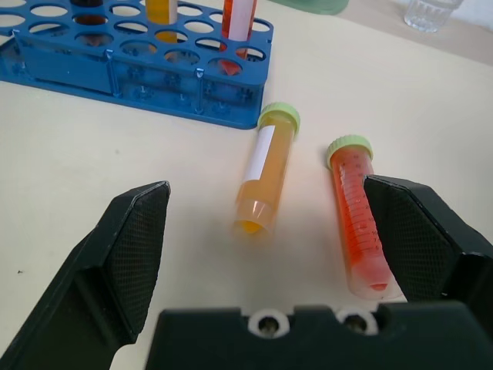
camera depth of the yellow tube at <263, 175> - 191 mm
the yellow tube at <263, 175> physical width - 25 mm
